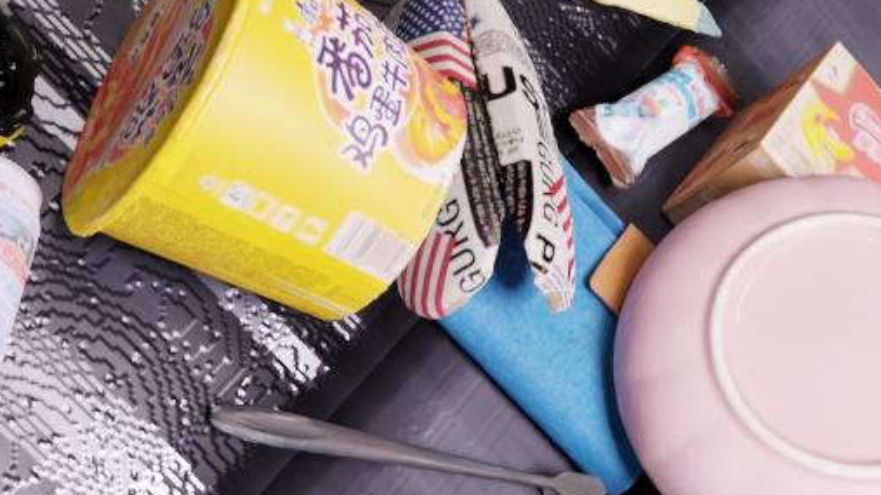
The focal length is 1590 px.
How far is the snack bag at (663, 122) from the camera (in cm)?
79.1
